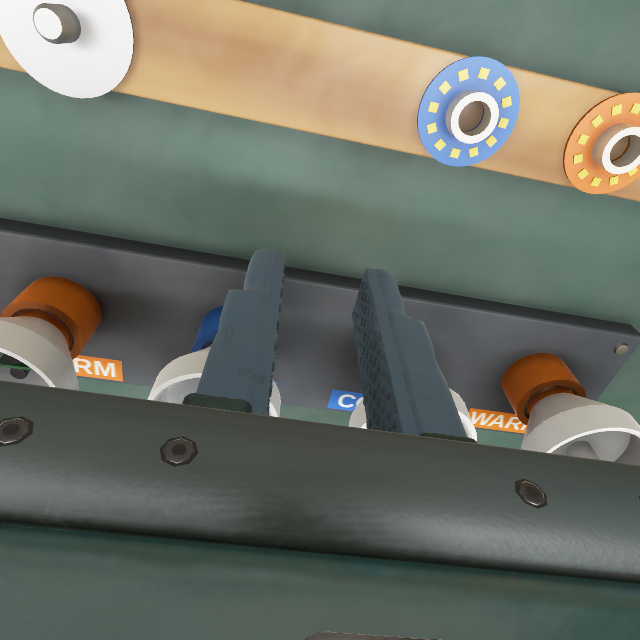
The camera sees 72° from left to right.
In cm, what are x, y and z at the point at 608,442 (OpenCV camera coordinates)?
(14.4, 6.1, 21.9)

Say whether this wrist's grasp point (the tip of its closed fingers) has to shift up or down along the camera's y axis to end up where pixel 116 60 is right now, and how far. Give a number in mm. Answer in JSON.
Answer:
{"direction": "up", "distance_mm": 88}

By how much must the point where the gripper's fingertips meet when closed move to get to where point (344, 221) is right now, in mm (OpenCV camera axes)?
(12, -38, 71)

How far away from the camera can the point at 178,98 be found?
179mm

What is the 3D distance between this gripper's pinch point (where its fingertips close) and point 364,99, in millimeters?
86

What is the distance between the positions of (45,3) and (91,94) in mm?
31

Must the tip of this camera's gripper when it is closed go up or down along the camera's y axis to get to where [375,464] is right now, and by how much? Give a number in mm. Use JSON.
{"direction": "down", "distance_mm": 33}

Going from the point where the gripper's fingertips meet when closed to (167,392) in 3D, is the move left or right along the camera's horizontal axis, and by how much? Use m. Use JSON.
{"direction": "left", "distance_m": 0.068}

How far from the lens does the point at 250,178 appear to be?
21.0 centimetres

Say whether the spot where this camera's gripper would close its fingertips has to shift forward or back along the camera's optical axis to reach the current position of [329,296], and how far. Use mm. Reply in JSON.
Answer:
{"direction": "forward", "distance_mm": 79}

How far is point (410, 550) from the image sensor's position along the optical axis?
53 millimetres

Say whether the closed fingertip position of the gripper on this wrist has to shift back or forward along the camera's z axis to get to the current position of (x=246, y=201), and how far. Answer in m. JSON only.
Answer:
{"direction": "forward", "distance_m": 0.064}

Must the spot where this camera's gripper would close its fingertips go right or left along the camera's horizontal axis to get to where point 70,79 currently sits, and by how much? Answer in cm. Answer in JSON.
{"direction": "left", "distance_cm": 9.8}

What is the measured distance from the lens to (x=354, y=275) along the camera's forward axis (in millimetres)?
240

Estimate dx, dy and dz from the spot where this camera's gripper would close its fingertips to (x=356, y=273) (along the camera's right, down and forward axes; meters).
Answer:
(0.020, -0.013, 0.087)

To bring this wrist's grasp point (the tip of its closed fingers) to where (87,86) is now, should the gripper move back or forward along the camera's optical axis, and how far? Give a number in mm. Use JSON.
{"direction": "forward", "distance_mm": 22}

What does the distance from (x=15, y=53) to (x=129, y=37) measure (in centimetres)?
4.5

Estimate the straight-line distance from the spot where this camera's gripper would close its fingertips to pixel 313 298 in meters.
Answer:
0.080

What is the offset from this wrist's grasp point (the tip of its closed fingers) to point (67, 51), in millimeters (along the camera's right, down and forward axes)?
(-96, -90, 15)

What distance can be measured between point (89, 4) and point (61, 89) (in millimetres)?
33
